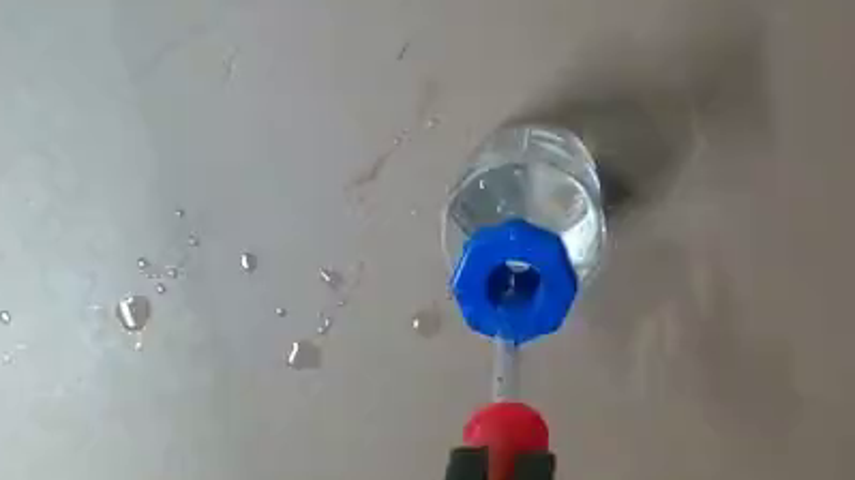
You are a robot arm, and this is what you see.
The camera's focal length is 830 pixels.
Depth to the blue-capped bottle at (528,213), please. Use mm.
About 252mm.
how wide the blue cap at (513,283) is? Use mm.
About 34mm.
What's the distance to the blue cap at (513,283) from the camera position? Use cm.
About 24.0cm.
